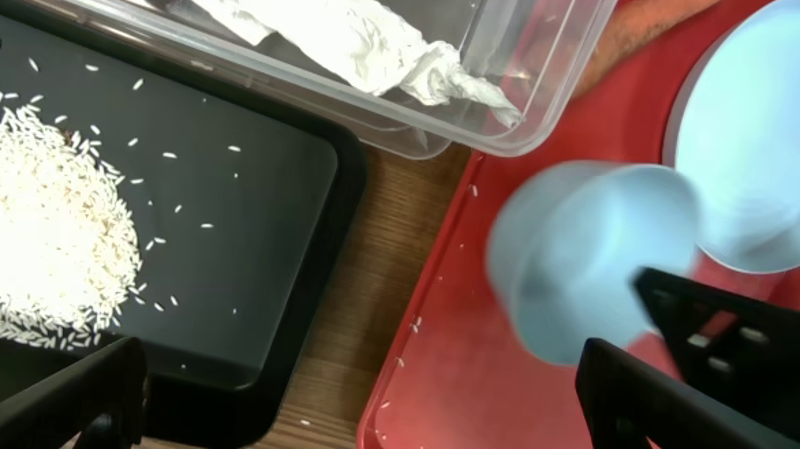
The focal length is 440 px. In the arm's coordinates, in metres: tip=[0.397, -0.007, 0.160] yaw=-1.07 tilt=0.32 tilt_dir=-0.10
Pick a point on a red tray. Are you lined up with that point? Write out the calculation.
Red tray: pixel (467, 393)
Spot straight below the gripper: (312, 209)
Offset right in the image ≈ 0.104 m
Offset up in the image ≈ -0.135 m
Image right, in the arm's axes = (cos(yaw), sin(yaw)) = (cos(-1.07), sin(-1.07)) = (0.480, -0.877)
Image up, in the arm's axes = (-sin(yaw), cos(yaw)) = (0.877, 0.480)
Move = offset right × image right + offset up × image up = 0.104 × (0.480, -0.877) + (-0.135) × (0.877, 0.480) = (-0.068, -0.156) m
New position = tip + move = (0.397, -0.007) + (-0.068, -0.156) = (0.329, -0.163) m
Distance to move = √((-0.068)² + (-0.156)²) = 0.170 m
Lined up (within 0.02 m)? 0.170 ≥ 0.02, so no
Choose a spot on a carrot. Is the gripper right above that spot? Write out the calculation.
Carrot: pixel (643, 18)
Spot straight below the gripper: (312, 209)
Offset right in the image ≈ 0.183 m
Offset up in the image ≈ 0.108 m
Image right, in the arm's axes = (cos(yaw), sin(yaw)) = (cos(-1.07), sin(-1.07)) = (0.480, -0.877)
Image up, in the arm's axes = (-sin(yaw), cos(yaw)) = (0.877, 0.480)
Move = offset right × image right + offset up × image up = 0.183 × (0.480, -0.877) + 0.108 × (0.877, 0.480) = (0.183, -0.109) m
New position = tip + move = (0.397, -0.007) + (0.183, -0.109) = (0.580, -0.116) m
Distance to move = √(0.183² + (-0.109)²) = 0.213 m
Lined up (within 0.02 m)? 0.213 ≥ 0.02, so no
